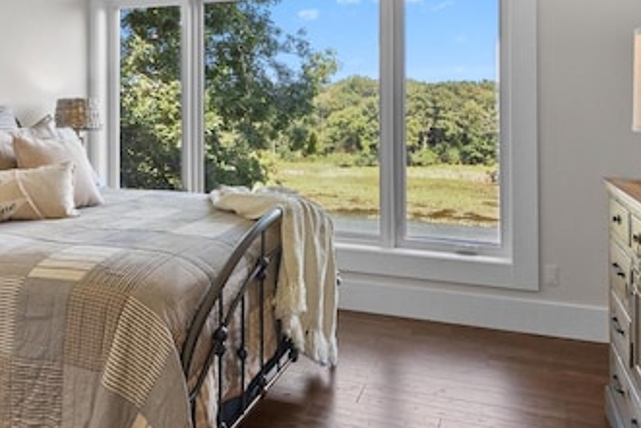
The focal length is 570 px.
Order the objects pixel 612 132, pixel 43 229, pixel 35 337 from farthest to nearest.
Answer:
pixel 612 132 → pixel 43 229 → pixel 35 337

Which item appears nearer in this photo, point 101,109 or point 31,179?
point 31,179

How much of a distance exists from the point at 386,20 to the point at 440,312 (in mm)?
1812

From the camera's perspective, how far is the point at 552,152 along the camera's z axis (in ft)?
10.7

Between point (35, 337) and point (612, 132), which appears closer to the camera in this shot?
point (35, 337)

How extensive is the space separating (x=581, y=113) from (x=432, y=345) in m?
1.50

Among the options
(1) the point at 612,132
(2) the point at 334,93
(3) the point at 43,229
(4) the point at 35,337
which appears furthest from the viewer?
(2) the point at 334,93

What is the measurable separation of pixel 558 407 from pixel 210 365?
1579 millimetres

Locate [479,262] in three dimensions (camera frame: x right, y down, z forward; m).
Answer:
(0.92, 0.26, 3.45)

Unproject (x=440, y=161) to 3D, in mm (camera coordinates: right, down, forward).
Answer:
(740, -340, 3583)

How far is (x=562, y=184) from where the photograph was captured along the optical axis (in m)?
3.27

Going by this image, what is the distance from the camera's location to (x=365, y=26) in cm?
358

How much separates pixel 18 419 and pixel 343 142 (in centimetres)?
255

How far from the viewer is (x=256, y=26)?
3796mm

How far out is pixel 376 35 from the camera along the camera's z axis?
356cm

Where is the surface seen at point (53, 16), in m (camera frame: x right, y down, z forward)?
(-1.83, -1.35, 3.67)

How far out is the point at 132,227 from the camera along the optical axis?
2173 millimetres

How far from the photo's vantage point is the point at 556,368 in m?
2.94

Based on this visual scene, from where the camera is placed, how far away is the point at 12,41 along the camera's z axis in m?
3.37

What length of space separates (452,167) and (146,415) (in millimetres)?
2529

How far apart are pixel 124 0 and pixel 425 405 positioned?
3340 mm

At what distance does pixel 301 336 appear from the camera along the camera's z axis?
7.77 ft

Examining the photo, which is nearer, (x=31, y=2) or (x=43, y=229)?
(x=43, y=229)
